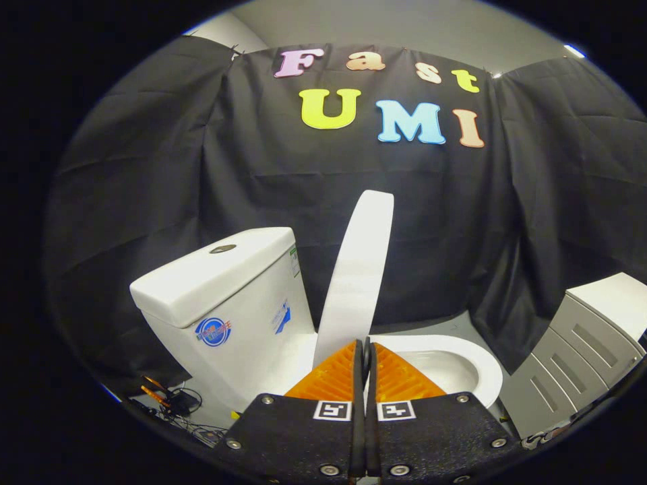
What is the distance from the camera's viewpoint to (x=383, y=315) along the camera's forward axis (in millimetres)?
1116

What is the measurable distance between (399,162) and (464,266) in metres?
0.718

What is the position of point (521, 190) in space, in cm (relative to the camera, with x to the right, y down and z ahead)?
(93.8, -31.9, 72.6)

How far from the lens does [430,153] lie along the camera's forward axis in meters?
0.909

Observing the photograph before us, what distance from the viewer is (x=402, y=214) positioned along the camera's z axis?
0.981 m

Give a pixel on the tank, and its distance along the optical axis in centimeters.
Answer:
(235, 296), 23.6 centimeters

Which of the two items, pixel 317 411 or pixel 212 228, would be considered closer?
pixel 317 411

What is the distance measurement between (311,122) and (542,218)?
1.239 m

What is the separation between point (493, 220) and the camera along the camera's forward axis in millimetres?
908

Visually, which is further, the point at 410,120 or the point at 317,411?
the point at 410,120

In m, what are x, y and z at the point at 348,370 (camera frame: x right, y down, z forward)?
(0.010, 0.078, 0.100)

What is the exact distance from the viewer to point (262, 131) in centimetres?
95.9

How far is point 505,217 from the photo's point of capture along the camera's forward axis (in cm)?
84.5

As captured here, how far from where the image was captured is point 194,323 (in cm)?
17.0

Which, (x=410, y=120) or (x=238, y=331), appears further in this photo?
(x=410, y=120)

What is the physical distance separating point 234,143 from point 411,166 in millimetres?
894

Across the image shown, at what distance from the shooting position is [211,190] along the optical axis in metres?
0.974

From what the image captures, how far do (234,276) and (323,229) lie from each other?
2.663 feet
